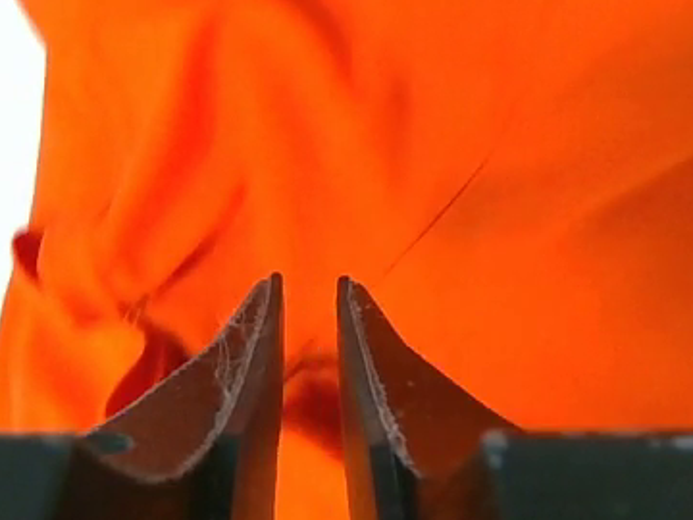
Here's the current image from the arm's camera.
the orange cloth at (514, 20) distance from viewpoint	6.5 inches
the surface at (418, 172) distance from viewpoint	7.1 inches
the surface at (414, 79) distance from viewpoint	6.9 inches
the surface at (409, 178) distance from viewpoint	7.1 inches
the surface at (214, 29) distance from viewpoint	7.4 inches
